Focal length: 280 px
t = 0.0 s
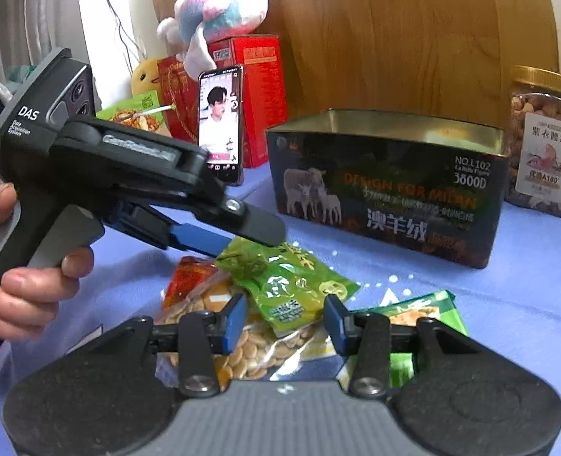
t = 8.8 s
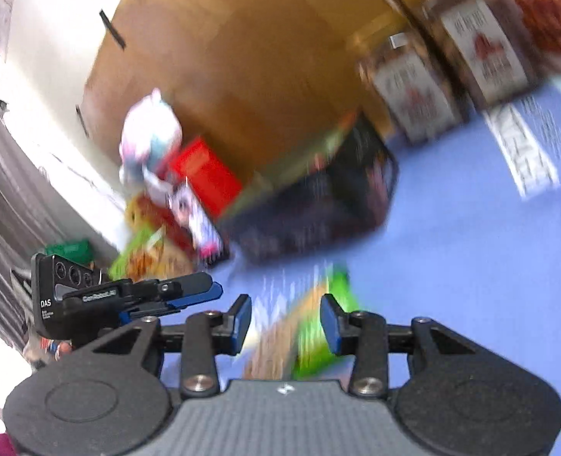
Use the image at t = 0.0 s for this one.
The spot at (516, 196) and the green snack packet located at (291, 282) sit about 26.9 centimeters from each other.
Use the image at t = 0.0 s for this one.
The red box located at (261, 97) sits 39.2 centimeters from the camera.
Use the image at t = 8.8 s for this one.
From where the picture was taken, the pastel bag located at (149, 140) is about 47.1 centimeters away.
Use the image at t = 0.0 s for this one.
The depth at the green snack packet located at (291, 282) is 16.9 centimeters.
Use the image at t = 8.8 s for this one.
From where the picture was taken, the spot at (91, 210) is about 80.0 centimeters away.
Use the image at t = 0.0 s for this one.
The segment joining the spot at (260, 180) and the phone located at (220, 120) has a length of 10.1 centimeters.
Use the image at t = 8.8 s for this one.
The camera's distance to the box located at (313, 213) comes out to 28.7 centimeters.
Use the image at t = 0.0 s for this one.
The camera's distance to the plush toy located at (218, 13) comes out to 30.0 centimeters.
